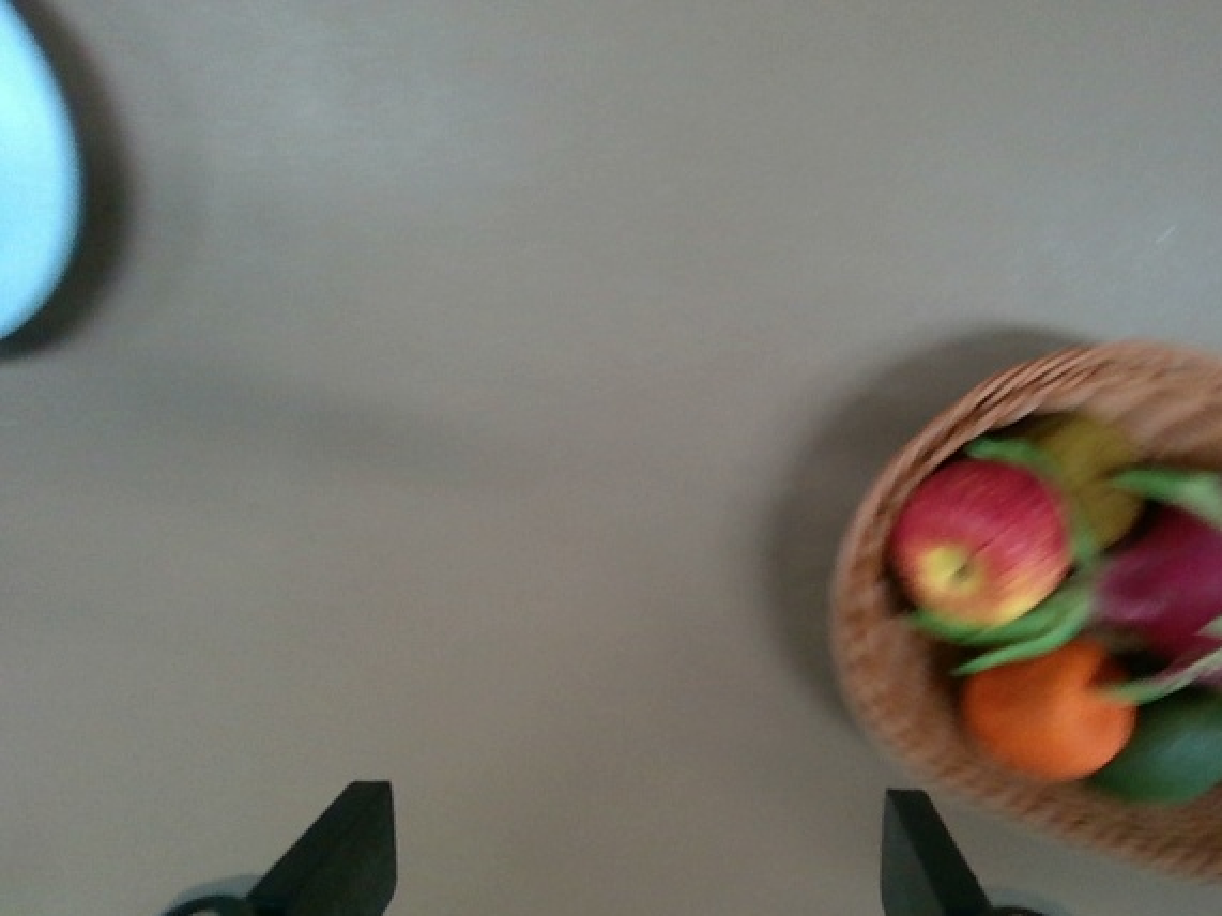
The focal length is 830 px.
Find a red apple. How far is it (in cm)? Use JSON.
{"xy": [981, 536], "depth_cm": 34.5}
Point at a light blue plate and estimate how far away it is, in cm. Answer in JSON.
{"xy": [39, 161], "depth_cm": 38.0}
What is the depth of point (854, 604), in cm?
39.2
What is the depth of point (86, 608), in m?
0.47
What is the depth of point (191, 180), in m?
0.40
